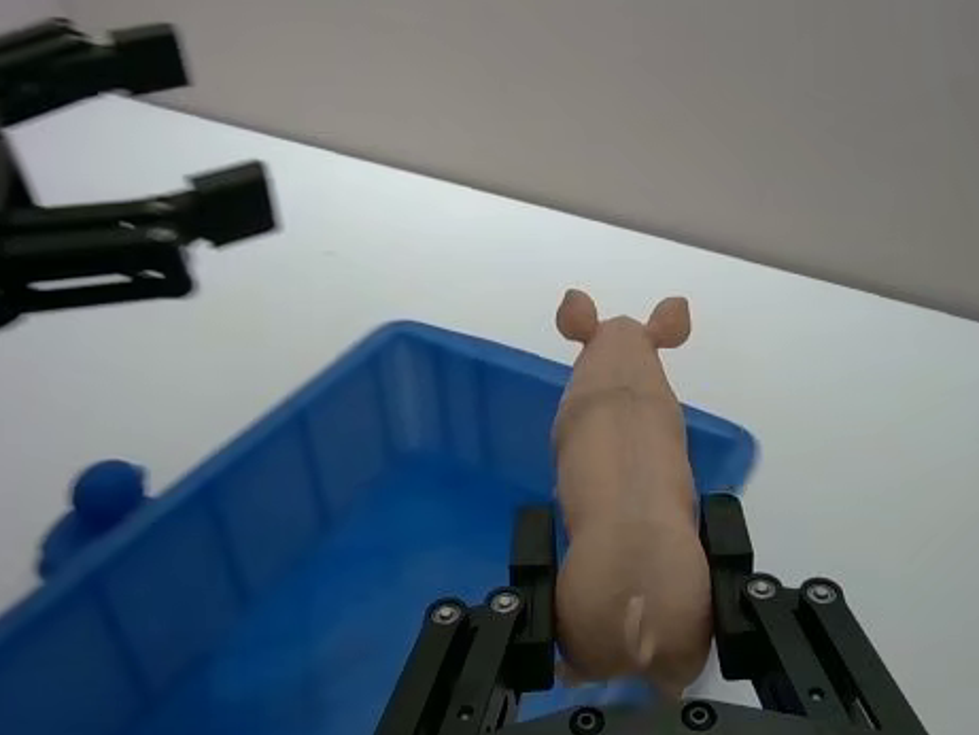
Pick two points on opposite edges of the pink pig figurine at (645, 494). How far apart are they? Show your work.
Real size ≈ 2.6 cm
Edges: (556, 496), (694, 493)
Size in the image = √((694 - 556)² + (496 - 493)²) = 138 px
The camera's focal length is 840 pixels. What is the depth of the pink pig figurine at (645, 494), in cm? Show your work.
Distance from the camera = focal length · real size / size in the image = 840 · 2.6 / 138 = 15.8 cm
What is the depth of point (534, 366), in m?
0.358
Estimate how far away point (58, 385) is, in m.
0.446
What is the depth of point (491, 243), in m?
0.580
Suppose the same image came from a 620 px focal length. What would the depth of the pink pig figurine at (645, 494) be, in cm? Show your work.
Distance from the camera = focal length · real size / size in the image = 620 · 2.6 / 138 = 11.7 cm
